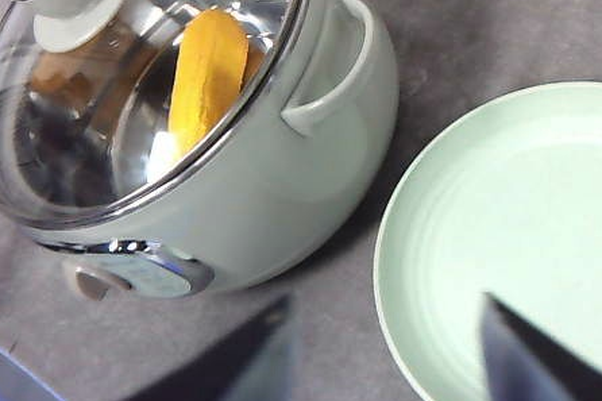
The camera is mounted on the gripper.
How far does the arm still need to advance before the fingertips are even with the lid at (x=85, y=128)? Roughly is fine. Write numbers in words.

twelve inches

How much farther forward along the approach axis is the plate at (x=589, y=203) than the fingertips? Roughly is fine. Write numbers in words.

eight inches

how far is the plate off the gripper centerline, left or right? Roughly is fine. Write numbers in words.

right: four inches

